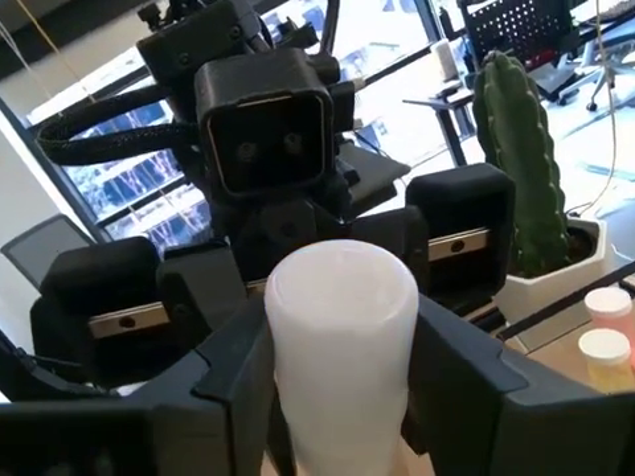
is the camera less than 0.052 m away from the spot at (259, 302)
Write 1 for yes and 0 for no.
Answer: 0
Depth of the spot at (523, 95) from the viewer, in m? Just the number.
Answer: 0.43
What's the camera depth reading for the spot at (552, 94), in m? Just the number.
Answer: 3.50
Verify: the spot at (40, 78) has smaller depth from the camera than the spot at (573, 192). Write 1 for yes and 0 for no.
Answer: 0
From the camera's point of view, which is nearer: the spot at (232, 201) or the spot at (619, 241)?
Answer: spot at (232, 201)
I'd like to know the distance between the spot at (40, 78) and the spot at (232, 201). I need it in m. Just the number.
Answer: 3.68
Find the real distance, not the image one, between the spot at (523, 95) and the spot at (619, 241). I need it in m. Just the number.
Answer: 1.84
